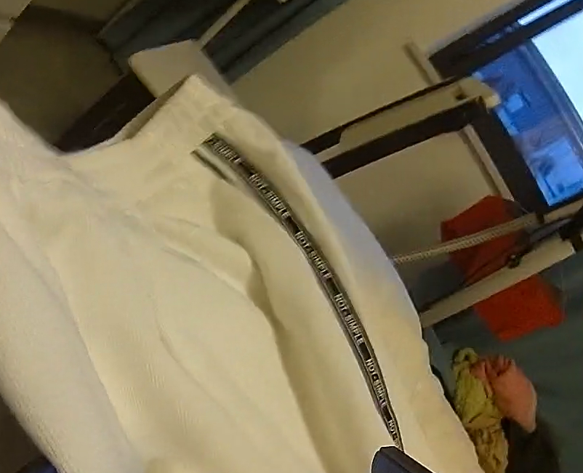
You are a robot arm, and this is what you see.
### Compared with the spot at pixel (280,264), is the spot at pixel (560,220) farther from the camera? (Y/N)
Y

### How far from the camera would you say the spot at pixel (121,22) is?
roughly 74.0 in

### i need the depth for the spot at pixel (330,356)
roughly 15.0 in

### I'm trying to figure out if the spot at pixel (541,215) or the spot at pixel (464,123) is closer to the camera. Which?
the spot at pixel (464,123)

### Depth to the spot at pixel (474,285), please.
roughly 48.9 in

